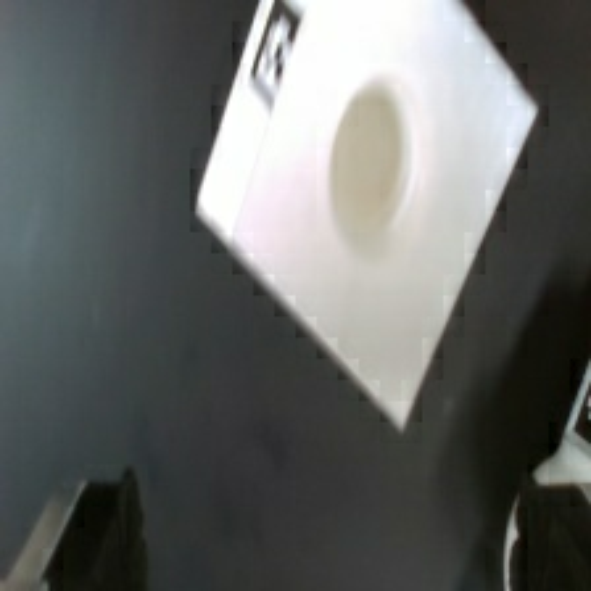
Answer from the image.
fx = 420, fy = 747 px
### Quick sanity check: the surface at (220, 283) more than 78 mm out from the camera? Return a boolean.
True

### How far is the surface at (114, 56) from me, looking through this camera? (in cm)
15.9 cm

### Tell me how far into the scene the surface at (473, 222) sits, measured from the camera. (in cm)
17.4 cm

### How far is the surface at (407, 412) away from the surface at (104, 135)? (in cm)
14.2 cm

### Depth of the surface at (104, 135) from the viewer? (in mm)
164 mm

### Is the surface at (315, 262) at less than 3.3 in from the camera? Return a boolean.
False

